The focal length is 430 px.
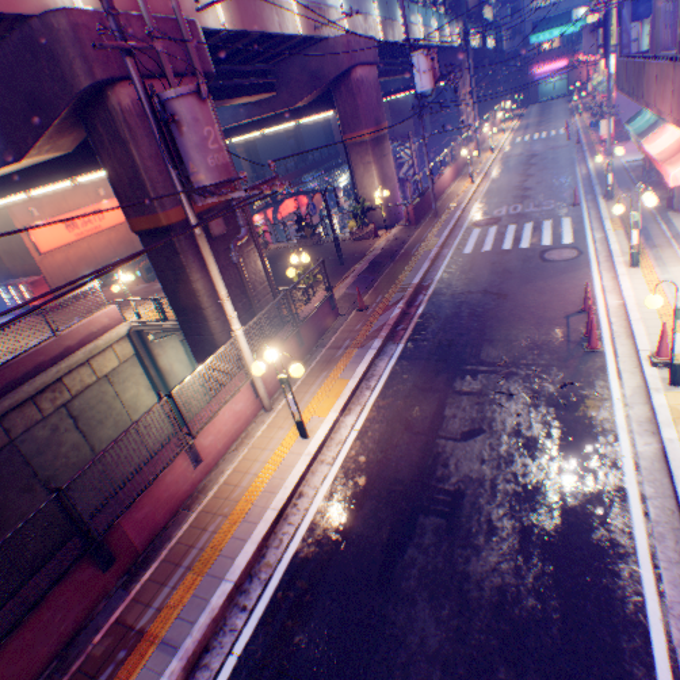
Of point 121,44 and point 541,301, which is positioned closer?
point 121,44

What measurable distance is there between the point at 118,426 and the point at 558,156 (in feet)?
104

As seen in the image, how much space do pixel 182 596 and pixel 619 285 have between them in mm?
12806

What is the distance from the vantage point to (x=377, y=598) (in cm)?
660

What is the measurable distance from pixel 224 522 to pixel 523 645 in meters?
5.21

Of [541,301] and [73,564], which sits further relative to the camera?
[541,301]

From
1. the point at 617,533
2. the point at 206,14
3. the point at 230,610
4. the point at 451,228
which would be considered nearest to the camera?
the point at 617,533

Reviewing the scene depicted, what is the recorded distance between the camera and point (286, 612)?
6.77 metres

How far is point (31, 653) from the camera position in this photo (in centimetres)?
656

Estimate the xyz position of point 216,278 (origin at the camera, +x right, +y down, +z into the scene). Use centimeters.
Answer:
(-267, -137, 932)

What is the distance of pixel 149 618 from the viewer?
7.04 m

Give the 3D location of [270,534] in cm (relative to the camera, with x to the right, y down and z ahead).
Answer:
(-124, 343, 801)

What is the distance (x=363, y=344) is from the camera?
12.8 m

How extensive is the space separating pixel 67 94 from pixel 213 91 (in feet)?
32.2

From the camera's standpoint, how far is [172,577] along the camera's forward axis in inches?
298

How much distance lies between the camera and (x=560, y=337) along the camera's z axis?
1097cm

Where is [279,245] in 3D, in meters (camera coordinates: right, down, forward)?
(-3.52, -5.62, 25.20)

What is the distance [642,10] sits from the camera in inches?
639

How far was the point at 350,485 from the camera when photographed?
8.58 metres

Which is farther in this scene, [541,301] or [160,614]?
[541,301]

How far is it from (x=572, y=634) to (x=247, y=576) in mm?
4785

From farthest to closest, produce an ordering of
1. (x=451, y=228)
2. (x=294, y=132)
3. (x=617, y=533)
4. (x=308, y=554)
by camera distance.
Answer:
(x=294, y=132), (x=451, y=228), (x=308, y=554), (x=617, y=533)

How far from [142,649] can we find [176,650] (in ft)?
1.86
